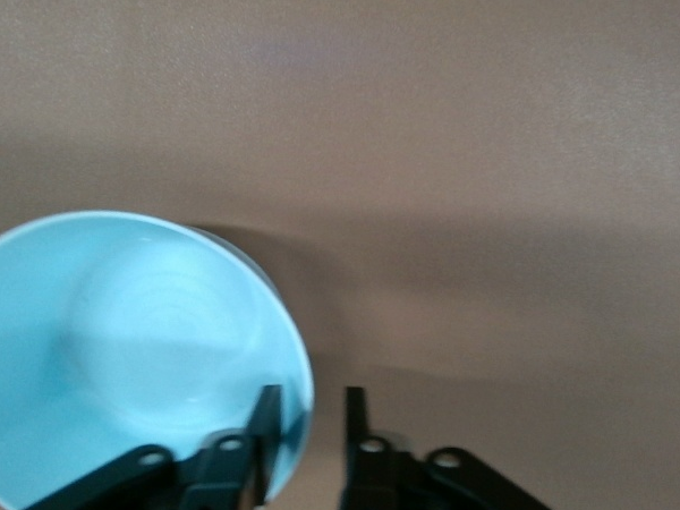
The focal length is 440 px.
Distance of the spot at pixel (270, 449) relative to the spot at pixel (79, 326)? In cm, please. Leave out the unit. 9.9
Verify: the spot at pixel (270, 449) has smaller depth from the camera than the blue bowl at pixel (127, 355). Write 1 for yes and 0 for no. 1
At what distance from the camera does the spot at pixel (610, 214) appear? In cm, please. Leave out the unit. 17.1
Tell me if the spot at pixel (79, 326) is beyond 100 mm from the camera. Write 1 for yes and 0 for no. 1
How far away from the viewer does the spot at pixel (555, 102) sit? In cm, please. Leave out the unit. 16.2
